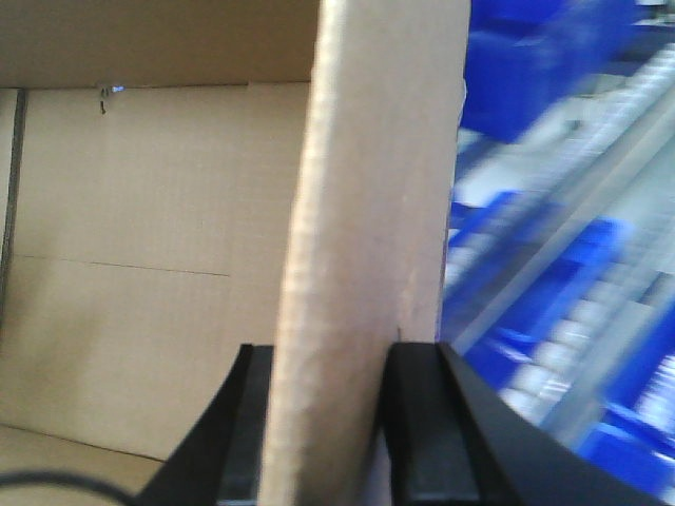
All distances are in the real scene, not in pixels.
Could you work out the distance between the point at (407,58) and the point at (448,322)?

48.2 cm.

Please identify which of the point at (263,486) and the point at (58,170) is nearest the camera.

The point at (263,486).

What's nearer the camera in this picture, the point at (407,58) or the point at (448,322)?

The point at (407,58).

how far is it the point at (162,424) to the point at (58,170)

21.3 cm.

